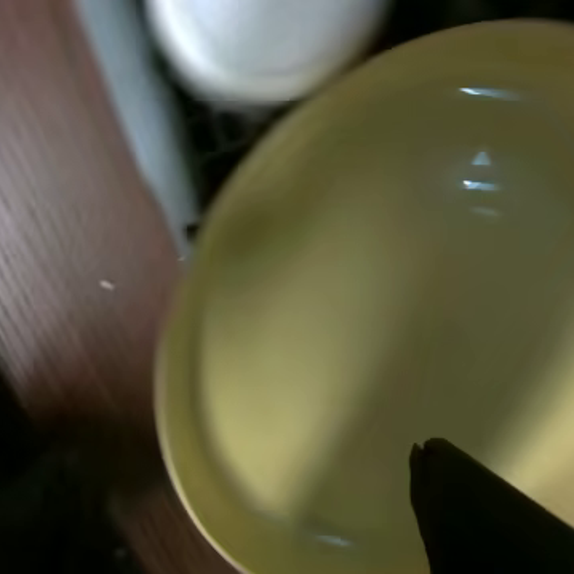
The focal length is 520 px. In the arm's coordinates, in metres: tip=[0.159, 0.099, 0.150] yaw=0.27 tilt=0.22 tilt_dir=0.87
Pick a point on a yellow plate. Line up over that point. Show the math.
Yellow plate: pixel (453, 287)
Going straight down, the gripper lands at: (177, 250)
Gap right in the image ≈ 0.090 m
Gap up in the image ≈ 0.005 m, after correcting for the viewing angle (in raw pixels, the point is below the landing spot)
Image right, in the arm's axes = (cos(yaw), sin(yaw)) = (cos(0.27), sin(0.27)) = (0.964, 0.267)
Image up, in the arm's axes = (-sin(yaw), cos(yaw)) = (-0.267, 0.964)
Move = gap right × image right + gap up × image up = 0.090 × (0.964, 0.267) + 0.005 × (-0.267, 0.964) = (0.085, 0.029) m
New position = tip + move = (0.159, 0.099) + (0.085, 0.029) = (0.244, 0.128) m
Distance to move = √(0.085² + 0.029²) = 0.090 m
Already lined up (within 0.02 m)? 0.090 ≥ 0.02, so no
